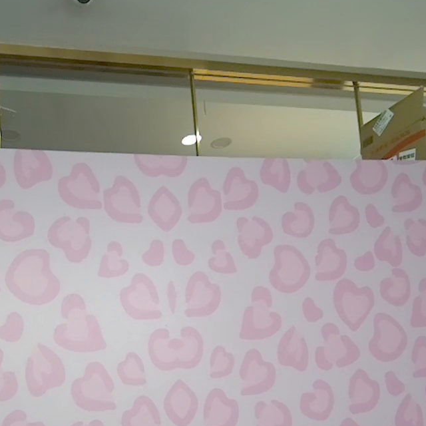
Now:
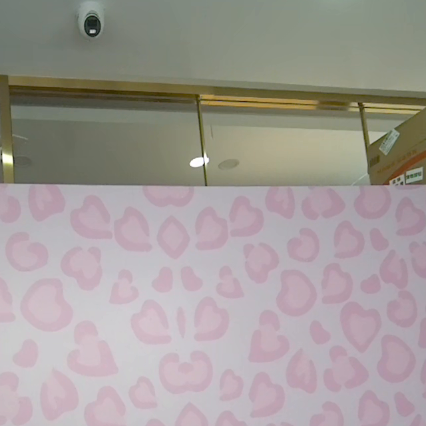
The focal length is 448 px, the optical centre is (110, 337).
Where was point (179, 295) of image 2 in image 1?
[170, 269]
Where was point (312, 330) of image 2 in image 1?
[305, 307]
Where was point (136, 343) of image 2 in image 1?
[125, 317]
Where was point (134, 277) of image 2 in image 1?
[124, 249]
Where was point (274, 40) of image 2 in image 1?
[270, 13]
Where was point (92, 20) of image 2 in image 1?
out of view
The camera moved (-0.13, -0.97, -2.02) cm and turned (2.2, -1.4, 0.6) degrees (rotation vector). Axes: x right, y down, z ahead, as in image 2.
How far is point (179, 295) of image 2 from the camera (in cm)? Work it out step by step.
In image 1: (170, 269)
Lens distortion: small, but non-square pixels can throw off triangulation
Depth by eye ~ 66.3 cm
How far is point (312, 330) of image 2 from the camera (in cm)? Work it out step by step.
In image 1: (305, 307)
Lens distortion: small
Corrected for the turn = (305, 307) rotated by (-2.2, 1.4, -0.6) degrees = (318, 322)
Shift in y = 322 - 330 = -8 px, too small to triangulate
Depth by eye ~ 69.9 cm
